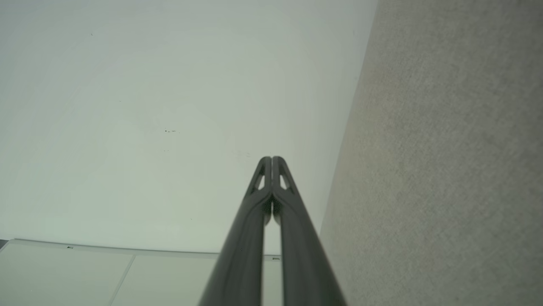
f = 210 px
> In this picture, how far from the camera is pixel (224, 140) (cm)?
67.8
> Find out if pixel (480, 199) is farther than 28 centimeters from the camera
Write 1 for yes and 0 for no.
0
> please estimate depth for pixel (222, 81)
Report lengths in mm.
567
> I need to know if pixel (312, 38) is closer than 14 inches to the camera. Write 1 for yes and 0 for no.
0
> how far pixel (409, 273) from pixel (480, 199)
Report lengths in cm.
11.2
